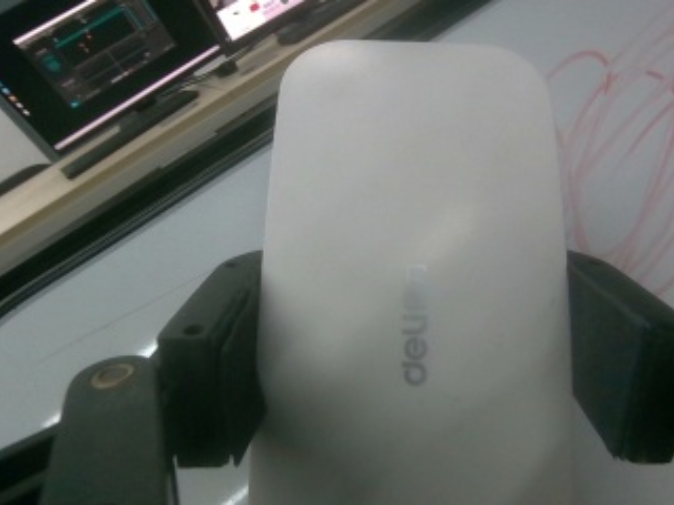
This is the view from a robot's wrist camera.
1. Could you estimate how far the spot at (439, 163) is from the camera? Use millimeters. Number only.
94
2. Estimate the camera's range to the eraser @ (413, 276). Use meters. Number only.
0.089
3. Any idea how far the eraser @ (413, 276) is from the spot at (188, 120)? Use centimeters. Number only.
127.8
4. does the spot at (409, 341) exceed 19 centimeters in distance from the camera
No.
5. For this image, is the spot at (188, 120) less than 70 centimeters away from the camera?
No.
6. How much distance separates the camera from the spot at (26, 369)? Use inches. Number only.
4.7
